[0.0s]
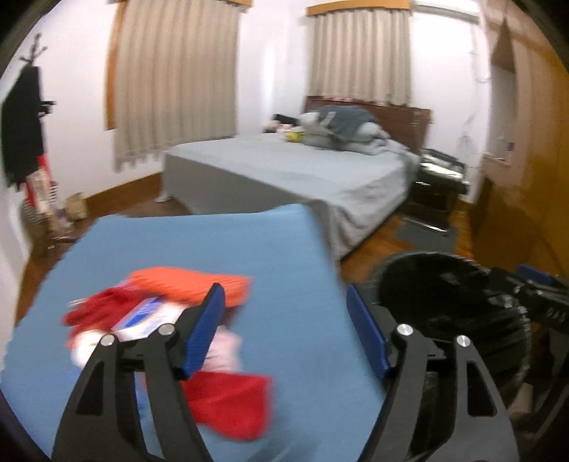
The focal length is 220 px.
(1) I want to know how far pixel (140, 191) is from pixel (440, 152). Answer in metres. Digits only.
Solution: 3.01
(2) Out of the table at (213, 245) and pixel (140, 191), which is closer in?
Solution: table at (213, 245)
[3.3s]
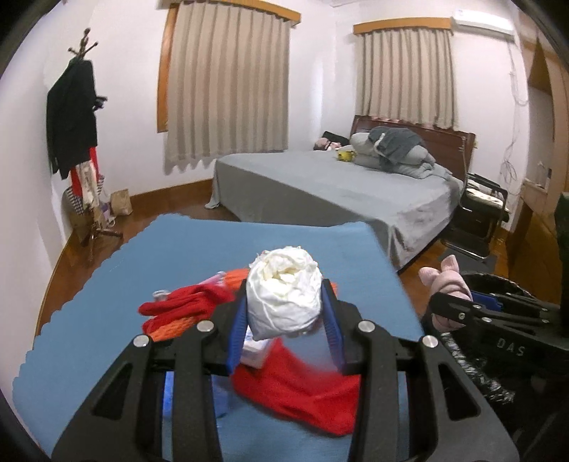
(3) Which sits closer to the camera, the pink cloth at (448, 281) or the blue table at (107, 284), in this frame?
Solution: pink cloth
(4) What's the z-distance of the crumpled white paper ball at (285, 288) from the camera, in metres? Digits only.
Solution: 0.11
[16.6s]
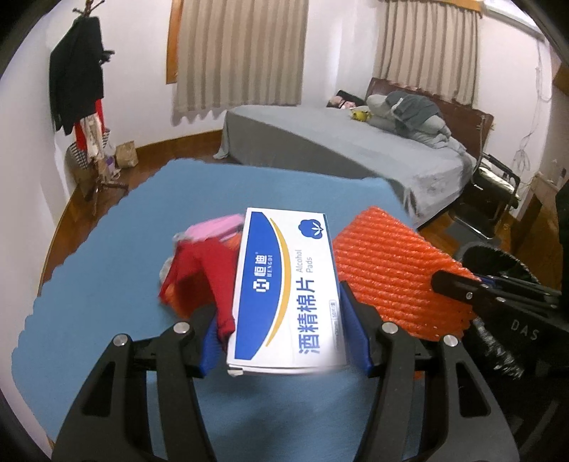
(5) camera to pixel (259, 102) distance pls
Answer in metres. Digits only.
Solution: 2.26
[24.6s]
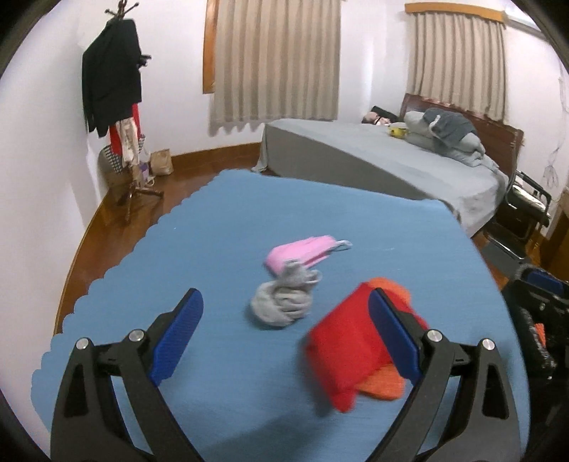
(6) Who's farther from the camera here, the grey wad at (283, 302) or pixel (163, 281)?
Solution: pixel (163, 281)
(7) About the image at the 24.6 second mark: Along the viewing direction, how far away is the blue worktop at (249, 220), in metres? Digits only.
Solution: 0.37
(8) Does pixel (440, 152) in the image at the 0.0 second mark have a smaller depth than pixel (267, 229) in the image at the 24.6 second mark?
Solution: no
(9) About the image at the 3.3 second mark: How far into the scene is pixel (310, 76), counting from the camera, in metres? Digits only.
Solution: 2.63
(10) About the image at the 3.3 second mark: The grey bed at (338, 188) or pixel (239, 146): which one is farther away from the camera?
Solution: pixel (239, 146)
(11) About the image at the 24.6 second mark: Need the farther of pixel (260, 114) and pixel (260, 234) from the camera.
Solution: pixel (260, 114)
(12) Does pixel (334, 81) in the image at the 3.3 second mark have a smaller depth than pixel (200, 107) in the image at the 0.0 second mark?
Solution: no
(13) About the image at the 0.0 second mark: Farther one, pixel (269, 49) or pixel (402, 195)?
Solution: pixel (269, 49)
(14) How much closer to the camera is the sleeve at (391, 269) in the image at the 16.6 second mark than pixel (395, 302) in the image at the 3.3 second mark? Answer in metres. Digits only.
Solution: 0.14
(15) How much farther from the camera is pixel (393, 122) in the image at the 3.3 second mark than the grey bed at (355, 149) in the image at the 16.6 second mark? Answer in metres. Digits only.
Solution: 1.45
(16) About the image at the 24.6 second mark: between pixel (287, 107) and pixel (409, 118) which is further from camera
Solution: pixel (287, 107)
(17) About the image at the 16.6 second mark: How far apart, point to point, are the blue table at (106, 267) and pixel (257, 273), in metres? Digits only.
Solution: 0.28
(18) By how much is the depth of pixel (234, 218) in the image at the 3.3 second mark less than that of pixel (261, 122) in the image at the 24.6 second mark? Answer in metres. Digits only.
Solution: 0.41
